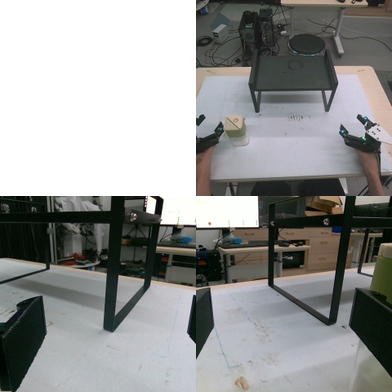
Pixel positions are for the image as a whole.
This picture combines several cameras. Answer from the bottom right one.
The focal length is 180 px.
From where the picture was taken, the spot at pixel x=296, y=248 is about 1577 millimetres away.
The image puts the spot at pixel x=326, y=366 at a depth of 193 millimetres.
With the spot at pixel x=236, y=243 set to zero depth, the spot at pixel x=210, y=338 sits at -1474 millimetres.
